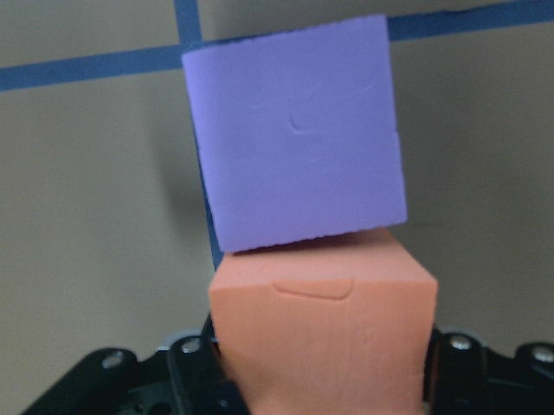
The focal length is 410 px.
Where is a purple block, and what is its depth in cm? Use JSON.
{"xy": [298, 130], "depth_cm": 11.7}
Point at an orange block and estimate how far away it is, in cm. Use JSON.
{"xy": [324, 328], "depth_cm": 10.4}
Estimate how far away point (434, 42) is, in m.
0.170
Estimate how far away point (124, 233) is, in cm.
19.1
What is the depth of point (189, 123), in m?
0.180
